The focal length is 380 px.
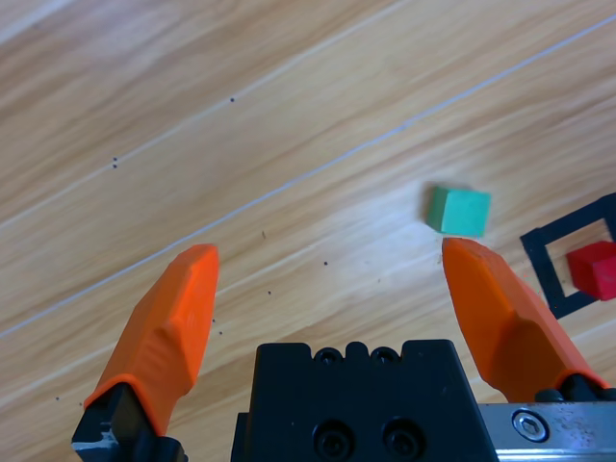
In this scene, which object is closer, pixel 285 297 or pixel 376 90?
pixel 376 90

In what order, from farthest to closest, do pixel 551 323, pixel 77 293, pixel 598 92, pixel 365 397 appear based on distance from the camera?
pixel 77 293 > pixel 598 92 > pixel 551 323 > pixel 365 397

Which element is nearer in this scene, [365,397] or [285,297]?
[365,397]

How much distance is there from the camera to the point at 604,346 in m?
0.405

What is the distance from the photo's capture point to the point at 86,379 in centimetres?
42.6

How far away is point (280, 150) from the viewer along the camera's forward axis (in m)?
0.374

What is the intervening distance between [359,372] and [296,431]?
0.056 feet

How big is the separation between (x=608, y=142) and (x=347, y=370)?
0.422m

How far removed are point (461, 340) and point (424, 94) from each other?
0.258m

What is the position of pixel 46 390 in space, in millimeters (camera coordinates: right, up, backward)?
(-300, -180, -431)

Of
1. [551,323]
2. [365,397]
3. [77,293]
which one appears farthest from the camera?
[77,293]

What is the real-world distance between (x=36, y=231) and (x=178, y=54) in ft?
0.781

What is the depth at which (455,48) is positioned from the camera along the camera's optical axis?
35.1 centimetres

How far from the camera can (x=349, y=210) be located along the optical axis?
0.383m

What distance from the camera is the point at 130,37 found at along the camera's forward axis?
0.357 meters

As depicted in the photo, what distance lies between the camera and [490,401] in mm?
421

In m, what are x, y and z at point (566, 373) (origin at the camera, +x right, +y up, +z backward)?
(0.055, -0.030, -0.080)

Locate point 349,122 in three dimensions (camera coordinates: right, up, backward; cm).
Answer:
(4.1, 10.8, -36.7)

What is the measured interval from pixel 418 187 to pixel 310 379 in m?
0.332

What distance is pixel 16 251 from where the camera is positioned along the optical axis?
0.401 metres

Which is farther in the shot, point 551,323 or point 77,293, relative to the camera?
point 77,293

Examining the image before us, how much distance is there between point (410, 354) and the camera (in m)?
0.076

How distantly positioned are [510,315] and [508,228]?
0.328 meters
